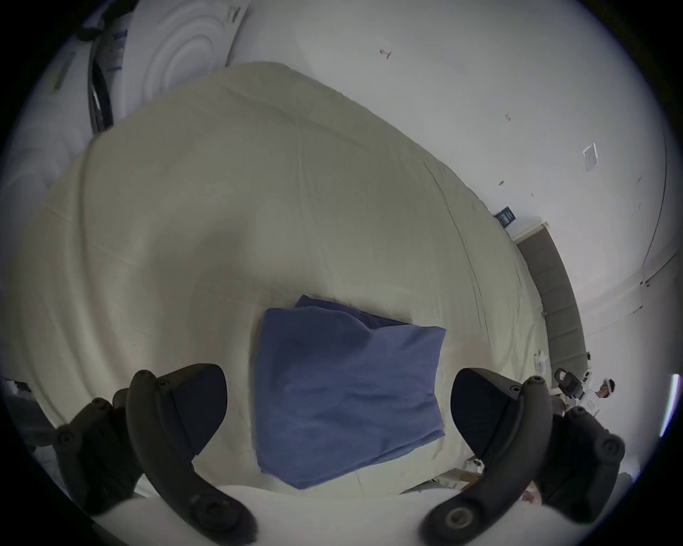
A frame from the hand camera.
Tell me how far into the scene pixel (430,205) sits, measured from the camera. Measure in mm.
Around 455 mm

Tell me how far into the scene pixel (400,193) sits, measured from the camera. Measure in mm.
Around 398 mm

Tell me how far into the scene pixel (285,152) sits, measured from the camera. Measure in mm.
Around 273 mm

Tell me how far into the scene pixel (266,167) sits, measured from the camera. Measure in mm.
Around 245 mm

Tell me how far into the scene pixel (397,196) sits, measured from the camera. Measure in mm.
Around 381 mm

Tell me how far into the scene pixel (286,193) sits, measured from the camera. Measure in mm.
Around 245 mm

